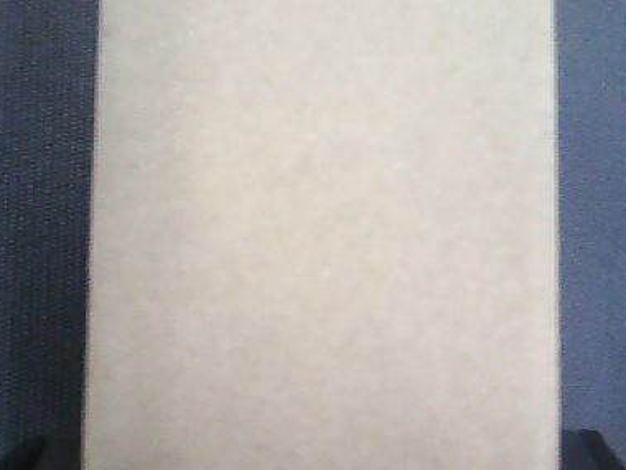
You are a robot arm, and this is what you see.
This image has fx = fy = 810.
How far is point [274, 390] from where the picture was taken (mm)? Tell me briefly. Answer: From where the picture was taken, point [274, 390] is about 78 millimetres away.
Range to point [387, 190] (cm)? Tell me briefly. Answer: The camera is separated from point [387, 190] by 8.2 centimetres.
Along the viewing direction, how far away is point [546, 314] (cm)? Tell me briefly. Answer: Seen from the camera, point [546, 314] lies at a depth of 8.1 centimetres.
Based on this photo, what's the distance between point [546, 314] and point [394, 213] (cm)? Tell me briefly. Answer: Point [546, 314] and point [394, 213] are 1.8 centimetres apart.
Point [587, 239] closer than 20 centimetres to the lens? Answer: No
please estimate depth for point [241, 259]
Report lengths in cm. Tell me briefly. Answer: The estimated depth of point [241, 259] from the camera is 8.0 centimetres.
